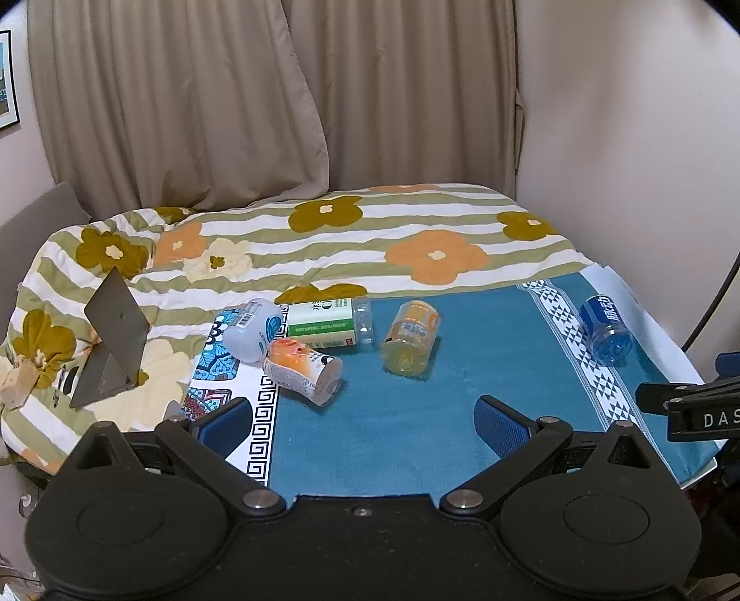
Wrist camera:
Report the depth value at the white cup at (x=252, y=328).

431 millimeters

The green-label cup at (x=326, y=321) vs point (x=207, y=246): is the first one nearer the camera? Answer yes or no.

yes

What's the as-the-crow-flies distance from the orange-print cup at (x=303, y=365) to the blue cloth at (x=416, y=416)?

140 millimeters

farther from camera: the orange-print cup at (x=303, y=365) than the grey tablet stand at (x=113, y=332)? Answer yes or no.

no

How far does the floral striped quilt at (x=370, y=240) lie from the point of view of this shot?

1052 millimeters

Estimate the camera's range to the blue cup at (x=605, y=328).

380 millimeters

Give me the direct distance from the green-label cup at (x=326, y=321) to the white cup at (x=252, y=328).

98 millimeters

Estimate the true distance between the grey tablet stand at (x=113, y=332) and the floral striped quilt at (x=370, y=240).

773 millimeters

